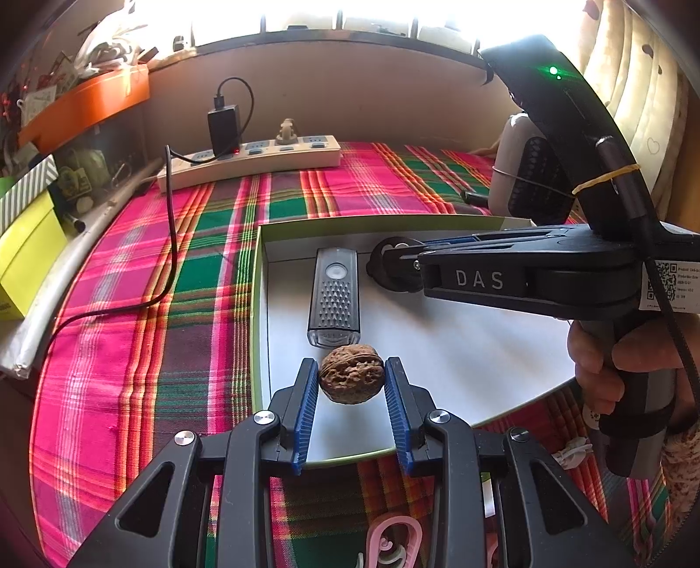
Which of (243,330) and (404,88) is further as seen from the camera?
(404,88)

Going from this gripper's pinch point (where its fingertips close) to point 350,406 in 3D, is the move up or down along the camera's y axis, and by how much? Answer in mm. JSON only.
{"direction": "down", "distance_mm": 21}

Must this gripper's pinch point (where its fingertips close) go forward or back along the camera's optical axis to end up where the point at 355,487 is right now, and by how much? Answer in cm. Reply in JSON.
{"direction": "back", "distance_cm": 2.6}

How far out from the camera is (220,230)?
0.728ft

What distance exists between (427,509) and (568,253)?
124mm

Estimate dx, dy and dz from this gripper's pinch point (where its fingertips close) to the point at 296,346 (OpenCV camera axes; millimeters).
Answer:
(-30, -7, 20)

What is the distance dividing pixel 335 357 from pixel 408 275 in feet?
0.26

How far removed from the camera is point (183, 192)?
28.0 cm

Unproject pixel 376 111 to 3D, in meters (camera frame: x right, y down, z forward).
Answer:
(0.049, -0.350, 0.418)

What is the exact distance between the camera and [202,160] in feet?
0.95

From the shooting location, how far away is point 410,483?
10.6 centimetres

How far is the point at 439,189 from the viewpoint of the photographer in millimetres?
306

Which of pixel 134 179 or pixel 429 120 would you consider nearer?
pixel 134 179

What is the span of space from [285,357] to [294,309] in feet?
0.11

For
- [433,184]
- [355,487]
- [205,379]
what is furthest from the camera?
[433,184]

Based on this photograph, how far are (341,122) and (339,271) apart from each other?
41.2 centimetres

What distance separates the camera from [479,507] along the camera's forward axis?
0.04 meters

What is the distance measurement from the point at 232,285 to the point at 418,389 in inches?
5.74

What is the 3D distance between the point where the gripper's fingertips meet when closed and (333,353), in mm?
15

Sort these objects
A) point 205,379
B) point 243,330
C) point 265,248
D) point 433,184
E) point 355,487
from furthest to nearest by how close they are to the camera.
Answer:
point 433,184 > point 265,248 > point 243,330 > point 205,379 > point 355,487

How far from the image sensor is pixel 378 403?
13.2 cm

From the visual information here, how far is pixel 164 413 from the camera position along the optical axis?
116mm

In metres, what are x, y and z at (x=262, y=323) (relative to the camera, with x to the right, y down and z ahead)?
(-0.048, 0.014, 0.143)

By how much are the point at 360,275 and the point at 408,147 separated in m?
0.35

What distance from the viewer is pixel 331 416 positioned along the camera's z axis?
126mm

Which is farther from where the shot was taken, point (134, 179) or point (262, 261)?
point (134, 179)

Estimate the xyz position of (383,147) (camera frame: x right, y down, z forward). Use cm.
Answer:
(5.7, -25.5, 40.5)
